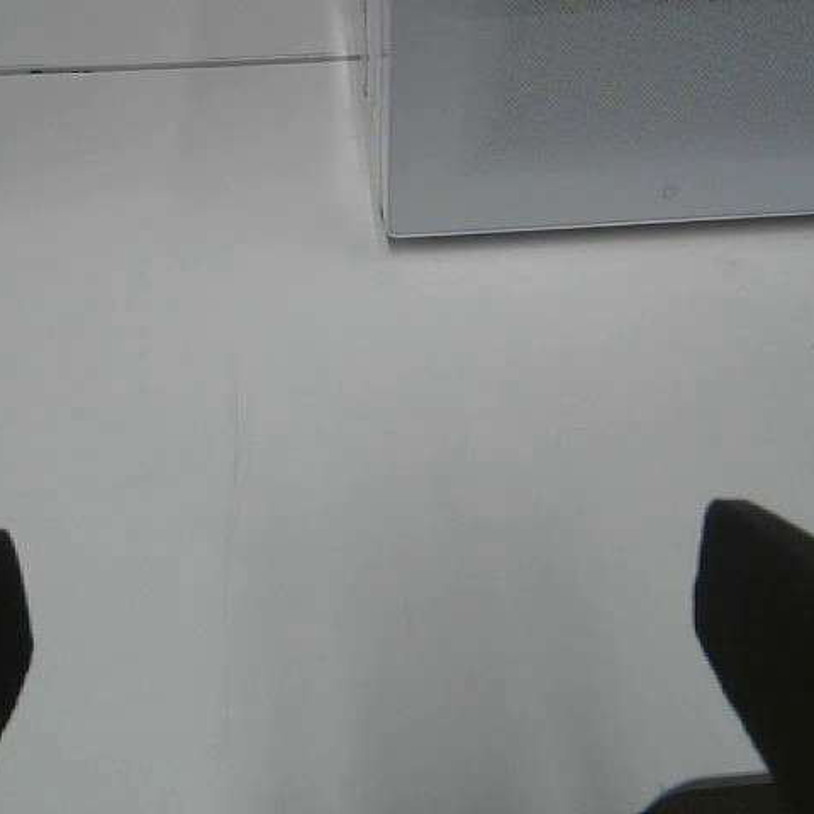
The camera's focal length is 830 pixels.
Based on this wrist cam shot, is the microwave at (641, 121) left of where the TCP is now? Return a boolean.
false

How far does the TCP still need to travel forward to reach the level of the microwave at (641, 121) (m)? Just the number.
0.402

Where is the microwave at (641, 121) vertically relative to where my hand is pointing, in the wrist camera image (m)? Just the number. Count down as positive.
-0.034

